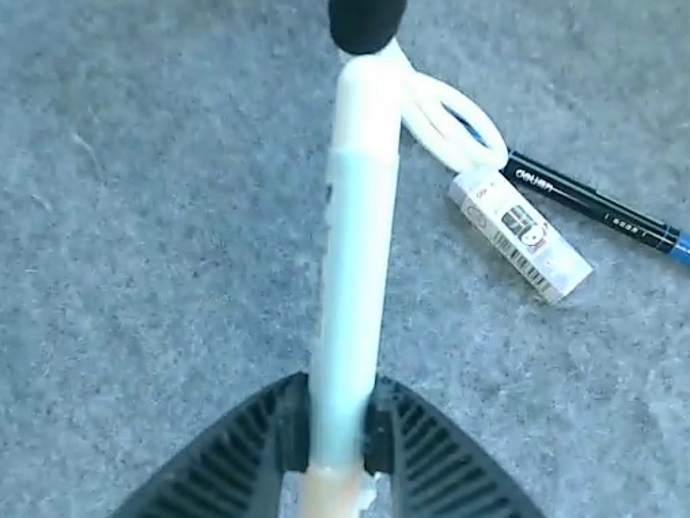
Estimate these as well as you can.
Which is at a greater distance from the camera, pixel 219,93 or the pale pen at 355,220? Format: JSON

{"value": "pixel 219,93"}

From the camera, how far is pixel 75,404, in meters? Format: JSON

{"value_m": 0.234}

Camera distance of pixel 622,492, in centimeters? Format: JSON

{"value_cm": 21.4}

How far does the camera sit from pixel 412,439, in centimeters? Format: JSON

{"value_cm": 10.6}

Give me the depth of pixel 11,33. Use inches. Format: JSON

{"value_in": 11.0}

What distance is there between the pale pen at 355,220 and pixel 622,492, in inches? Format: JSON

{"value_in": 6.6}

